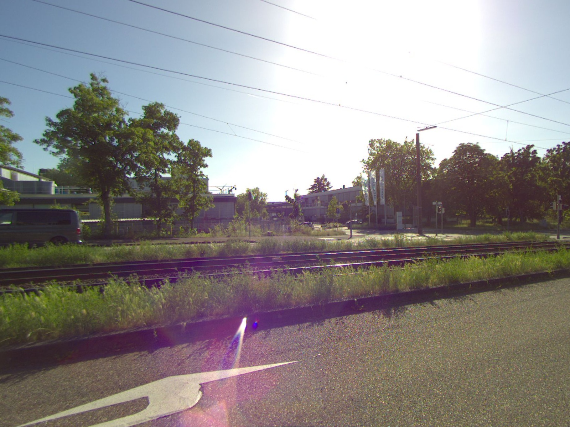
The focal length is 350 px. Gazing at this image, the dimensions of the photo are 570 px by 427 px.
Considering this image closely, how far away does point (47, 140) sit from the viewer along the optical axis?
22267 mm

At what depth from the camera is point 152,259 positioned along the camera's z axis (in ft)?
35.1

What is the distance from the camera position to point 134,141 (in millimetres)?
21634

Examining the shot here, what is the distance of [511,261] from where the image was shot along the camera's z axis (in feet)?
27.7

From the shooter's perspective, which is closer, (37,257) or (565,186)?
(37,257)

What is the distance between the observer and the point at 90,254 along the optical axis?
10985 millimetres

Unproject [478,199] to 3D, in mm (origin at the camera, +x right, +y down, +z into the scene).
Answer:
(28012, -1932, 50201)

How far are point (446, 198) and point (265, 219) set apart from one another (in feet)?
105

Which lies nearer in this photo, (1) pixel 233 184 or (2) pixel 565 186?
(1) pixel 233 184

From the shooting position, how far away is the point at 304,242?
15.1m

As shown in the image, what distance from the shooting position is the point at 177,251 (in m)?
12.3

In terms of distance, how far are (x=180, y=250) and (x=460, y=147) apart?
171 feet

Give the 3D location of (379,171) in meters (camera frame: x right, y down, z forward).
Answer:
(16.29, -6.94, 60.29)

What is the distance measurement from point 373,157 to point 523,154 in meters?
27.7

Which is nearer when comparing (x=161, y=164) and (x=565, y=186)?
(x=161, y=164)

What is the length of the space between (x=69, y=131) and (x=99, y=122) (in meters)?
2.48

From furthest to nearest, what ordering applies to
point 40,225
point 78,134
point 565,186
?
point 565,186 > point 78,134 > point 40,225

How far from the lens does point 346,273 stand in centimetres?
663

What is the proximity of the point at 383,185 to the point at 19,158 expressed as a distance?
55.5 metres

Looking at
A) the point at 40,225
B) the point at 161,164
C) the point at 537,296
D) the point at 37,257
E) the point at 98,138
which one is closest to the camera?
the point at 537,296

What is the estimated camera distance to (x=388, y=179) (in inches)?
2781

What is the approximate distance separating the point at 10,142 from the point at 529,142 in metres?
61.2

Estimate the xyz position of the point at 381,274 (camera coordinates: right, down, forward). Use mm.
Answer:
(1755, 1066, 6356)
